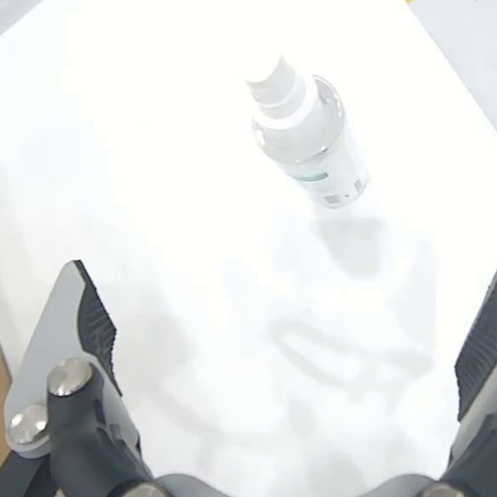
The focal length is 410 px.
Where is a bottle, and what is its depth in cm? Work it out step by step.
Location: (302, 131)
Endpoints: (261, 149), (345, 119)
Apparent size = √((345 - 261)² + (149 - 119)²) = 89 px
Actual size ≈ 3.6 cm
Distance from the camera = focal length × actual size / apparent size = 410 × 3.6 / 89 = 16.6 cm
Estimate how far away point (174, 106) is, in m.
0.294
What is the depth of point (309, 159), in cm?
17.2
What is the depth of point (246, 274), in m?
0.264
